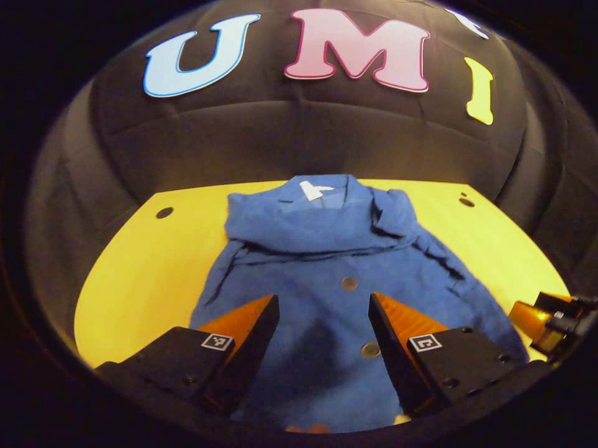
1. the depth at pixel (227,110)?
Roughly 402 millimeters
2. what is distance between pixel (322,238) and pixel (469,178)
Roughly 657 millimeters
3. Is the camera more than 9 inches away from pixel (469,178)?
Yes
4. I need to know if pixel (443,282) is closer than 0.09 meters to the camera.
No
